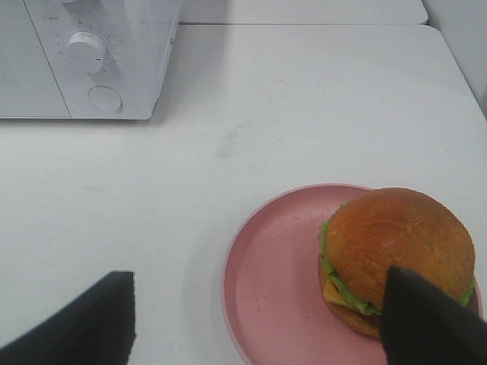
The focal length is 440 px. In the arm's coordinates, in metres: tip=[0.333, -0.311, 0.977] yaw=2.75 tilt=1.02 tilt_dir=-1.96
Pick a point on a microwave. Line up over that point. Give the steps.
Microwave: pixel (71, 52)
Spot straight below the gripper: below the image
Gap right in the image ≈ -0.174 m
Gap up in the image ≈ 0.321 m
Image right, in the arm's axes = (cos(yaw), sin(yaw)) = (cos(2.75), sin(2.75)) = (-0.924, 0.382)
Image up, in the arm's axes = (-sin(yaw), cos(yaw)) = (-0.382, -0.924)
Move = gap right * image right + gap up * image up = -0.174 * (-0.924, 0.382) + 0.321 * (-0.382, -0.924) = (0.038, -0.363) m
Target = tip + move = (0.333, -0.311) + (0.038, -0.363) = (0.371, -0.674) m
Distance to move = sqrt(0.038^2 + (-0.363)^2) = 0.365 m
Lined up before the move (within 0.02 m)? 0.365 >= 0.02, so no
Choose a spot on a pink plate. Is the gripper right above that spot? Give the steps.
Pink plate: pixel (271, 294)
Spot straight below the gripper: below the image
Gap right in the image ≈ 0.016 m
Gap up in the image ≈ 0.110 m
Image right, in the arm's axes = (cos(yaw), sin(yaw)) = (cos(2.75), sin(2.75)) = (-0.924, 0.382)
Image up, in the arm's axes = (-sin(yaw), cos(yaw)) = (-0.382, -0.924)
Move = gap right * image right + gap up * image up = 0.016 * (-0.924, 0.382) + 0.110 * (-0.382, -0.924) = (-0.057, -0.096) m
Target = tip + move = (0.333, -0.311) + (-0.057, -0.096) = (0.276, -0.407) m
Distance to move = sqrt((-0.057)^2 + (-0.096)^2) = 0.112 m
Lined up (within 0.02 m)? 0.112 >= 0.02, so no
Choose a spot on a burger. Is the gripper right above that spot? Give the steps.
Burger: pixel (398, 239)
Spot straight below the gripper: below the image
Gap right in the image ≈ 0.097 m
Gap up in the image ≈ 0.105 m
Image right, in the arm's axes = (cos(yaw), sin(yaw)) = (cos(2.75), sin(2.75)) = (-0.924, 0.382)
Image up, in the arm's axes = (-sin(yaw), cos(yaw)) = (-0.382, -0.924)
Move = gap right * image right + gap up * image up = 0.097 * (-0.924, 0.382) + 0.105 * (-0.382, -0.924) = (-0.130, -0.060) m
Target = tip + move = (0.333, -0.311) + (-0.130, -0.060) = (0.203, -0.371) m
Distance to move = sqrt((-0.130)^2 + (-0.060)^2) = 0.143 m
Lined up (within 0.02 m)? 0.143 >= 0.02, so no
